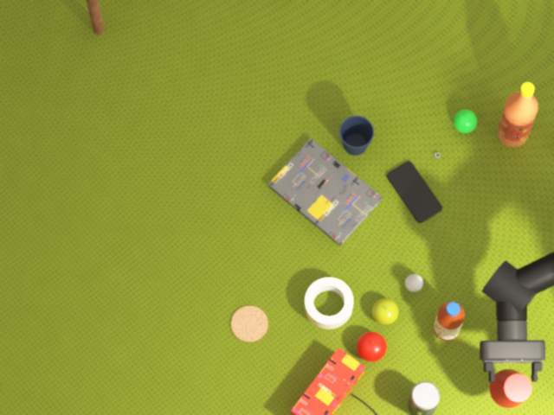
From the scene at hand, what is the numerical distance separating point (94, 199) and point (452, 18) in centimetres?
100.1

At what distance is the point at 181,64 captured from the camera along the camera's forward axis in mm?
4845

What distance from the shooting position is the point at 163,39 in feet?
15.962

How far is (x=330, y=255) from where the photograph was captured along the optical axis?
4.696 metres

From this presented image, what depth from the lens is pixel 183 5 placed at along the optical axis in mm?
4892

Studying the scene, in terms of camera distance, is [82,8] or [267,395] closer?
[267,395]

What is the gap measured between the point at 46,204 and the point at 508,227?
3.681 ft

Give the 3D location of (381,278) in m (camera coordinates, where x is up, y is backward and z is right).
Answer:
(-0.171, -4.679, 0.250)

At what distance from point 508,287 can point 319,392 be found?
1.694ft

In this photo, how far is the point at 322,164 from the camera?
4.746m

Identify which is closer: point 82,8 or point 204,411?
point 204,411

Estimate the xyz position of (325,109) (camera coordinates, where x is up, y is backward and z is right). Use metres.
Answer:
(0.242, -4.809, 0.118)

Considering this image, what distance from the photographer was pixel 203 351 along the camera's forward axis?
462.6 cm

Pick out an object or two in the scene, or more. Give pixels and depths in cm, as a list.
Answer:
- phone (414, 192): 473.5 cm

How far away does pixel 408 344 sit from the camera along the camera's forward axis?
463.0 cm

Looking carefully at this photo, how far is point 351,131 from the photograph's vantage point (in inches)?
187.89

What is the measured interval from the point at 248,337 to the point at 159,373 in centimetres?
22.7
